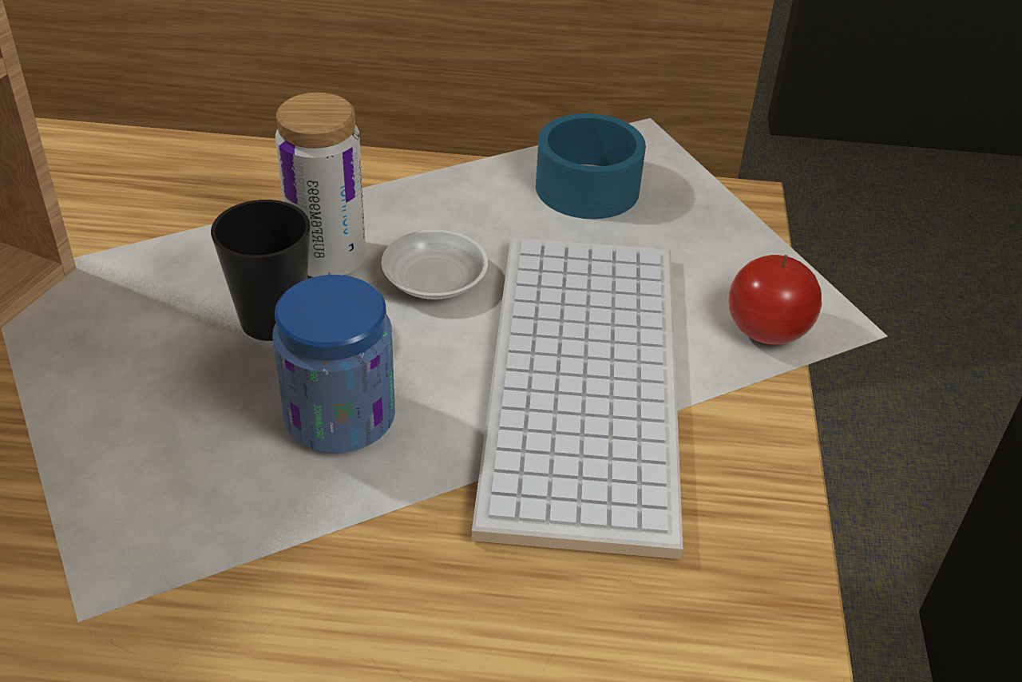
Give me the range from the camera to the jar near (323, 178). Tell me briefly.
82.8 centimeters from the camera.
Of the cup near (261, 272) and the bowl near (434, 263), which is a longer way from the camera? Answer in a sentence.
The bowl is further.
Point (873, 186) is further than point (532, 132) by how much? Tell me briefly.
77.0 centimeters.
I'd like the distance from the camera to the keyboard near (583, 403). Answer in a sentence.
It's about 78.7 centimeters away.
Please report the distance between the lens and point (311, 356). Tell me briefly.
Roughly 70.2 centimeters.
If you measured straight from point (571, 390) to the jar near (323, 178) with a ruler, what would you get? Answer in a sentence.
That's roughly 23.7 centimeters.
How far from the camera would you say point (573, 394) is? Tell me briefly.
Roughly 79.1 centimeters from the viewpoint.
